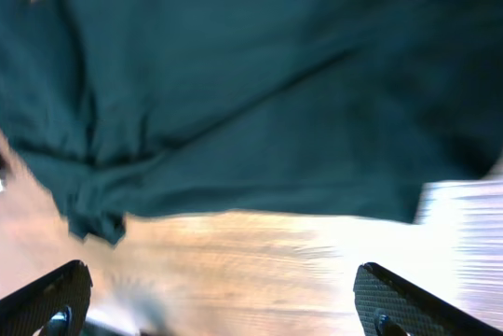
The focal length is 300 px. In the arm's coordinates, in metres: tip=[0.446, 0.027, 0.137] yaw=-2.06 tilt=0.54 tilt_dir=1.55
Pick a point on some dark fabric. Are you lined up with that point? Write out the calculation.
Dark fabric: at (302, 106)
Spot straight below the gripper: (328, 100)
Offset right in the image: about -0.016 m
Offset up in the image: about -0.008 m
Image right, in the arm's axes = (cos(yaw), sin(yaw)) = (cos(-2.06), sin(-2.06)) = (-0.470, -0.883)
Image up, in the arm's axes = (-sin(yaw), cos(yaw)) = (0.883, -0.470)
Move = offset right * image right + offset up * image up = -0.016 * (-0.470, -0.883) + (-0.008) * (0.883, -0.470) = (0.000, 0.018) m
Goal = tip + move = (0.446, 0.027) + (0.000, 0.018) = (0.446, 0.045) m
Distance to move = sqrt(0.000^2 + 0.018^2) = 0.018 m
Lined up (within 0.02 m)? 0.018 < 0.02, so yes
